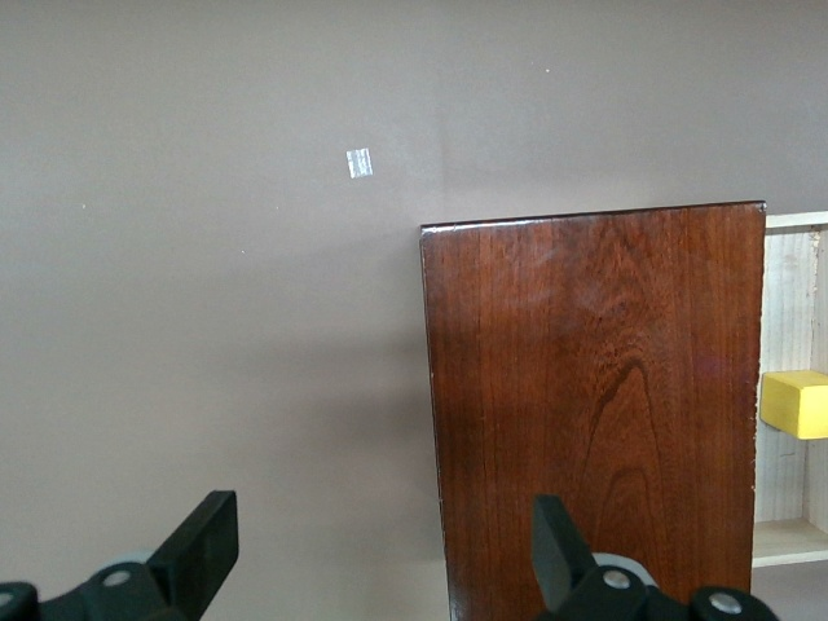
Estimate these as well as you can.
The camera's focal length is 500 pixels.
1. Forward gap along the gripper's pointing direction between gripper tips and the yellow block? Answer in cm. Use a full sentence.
For the fingertips to be even with the yellow block, the arm must advance 28.0 centimeters.
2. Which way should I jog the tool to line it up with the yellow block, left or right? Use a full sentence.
Relative to the gripper, the yellow block is on the right.
